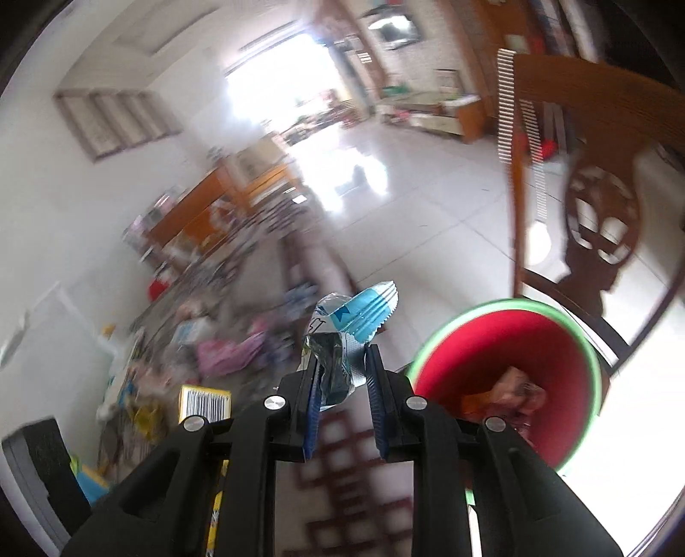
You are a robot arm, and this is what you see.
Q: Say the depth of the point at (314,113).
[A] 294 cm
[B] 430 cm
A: B
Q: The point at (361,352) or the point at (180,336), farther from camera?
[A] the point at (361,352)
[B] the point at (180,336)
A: B
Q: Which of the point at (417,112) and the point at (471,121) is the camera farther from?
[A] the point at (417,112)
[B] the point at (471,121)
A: A
